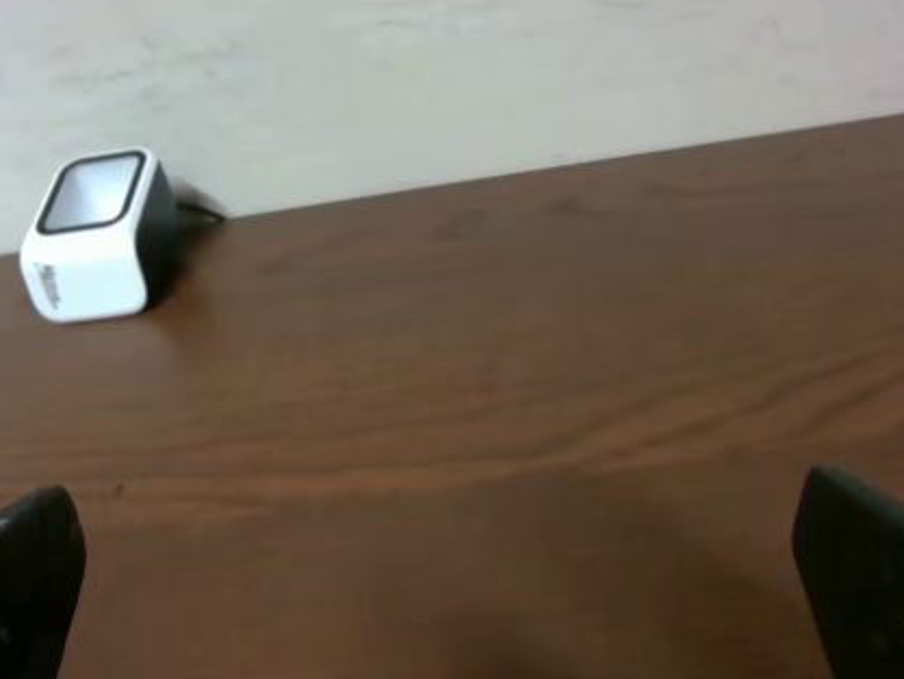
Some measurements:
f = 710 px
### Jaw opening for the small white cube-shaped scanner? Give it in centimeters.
10.9 centimetres

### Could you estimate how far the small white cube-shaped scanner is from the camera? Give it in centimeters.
47.5 centimetres

